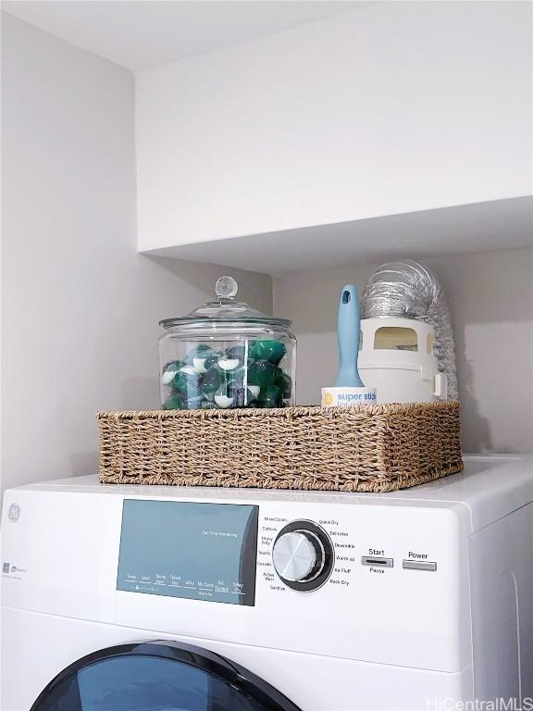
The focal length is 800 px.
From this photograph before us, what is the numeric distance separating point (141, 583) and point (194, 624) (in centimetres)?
11

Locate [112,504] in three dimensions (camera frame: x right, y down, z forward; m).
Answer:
(-0.23, 0.22, 1.18)

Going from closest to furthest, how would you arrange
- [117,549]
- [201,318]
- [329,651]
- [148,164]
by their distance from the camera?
[329,651], [117,549], [201,318], [148,164]

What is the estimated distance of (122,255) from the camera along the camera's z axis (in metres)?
1.67

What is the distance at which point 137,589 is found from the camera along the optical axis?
44.2 inches

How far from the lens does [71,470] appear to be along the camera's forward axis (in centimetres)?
154

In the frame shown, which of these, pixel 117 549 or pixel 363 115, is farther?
pixel 363 115

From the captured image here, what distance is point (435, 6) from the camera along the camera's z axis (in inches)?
53.3

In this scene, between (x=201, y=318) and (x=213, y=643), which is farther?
(x=201, y=318)

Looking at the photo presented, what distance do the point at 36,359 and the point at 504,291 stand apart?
100 centimetres

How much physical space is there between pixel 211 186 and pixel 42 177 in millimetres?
322

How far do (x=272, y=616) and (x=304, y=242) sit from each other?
83 cm

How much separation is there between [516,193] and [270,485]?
601 millimetres

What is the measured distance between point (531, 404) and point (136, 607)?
3.23 feet

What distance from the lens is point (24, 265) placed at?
1.45m

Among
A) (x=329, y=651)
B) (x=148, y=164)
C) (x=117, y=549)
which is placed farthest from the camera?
(x=148, y=164)

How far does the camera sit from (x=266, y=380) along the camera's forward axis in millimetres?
1354

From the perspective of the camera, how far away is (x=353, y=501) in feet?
3.39

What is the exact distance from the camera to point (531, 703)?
3.74 feet

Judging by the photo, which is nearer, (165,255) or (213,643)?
(213,643)

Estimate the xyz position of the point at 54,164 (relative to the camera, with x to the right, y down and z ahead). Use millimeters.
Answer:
(-402, -362, 1522)

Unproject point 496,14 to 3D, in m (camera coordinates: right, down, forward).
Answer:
(0.37, -0.55, 1.30)

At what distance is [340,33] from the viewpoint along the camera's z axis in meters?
1.45
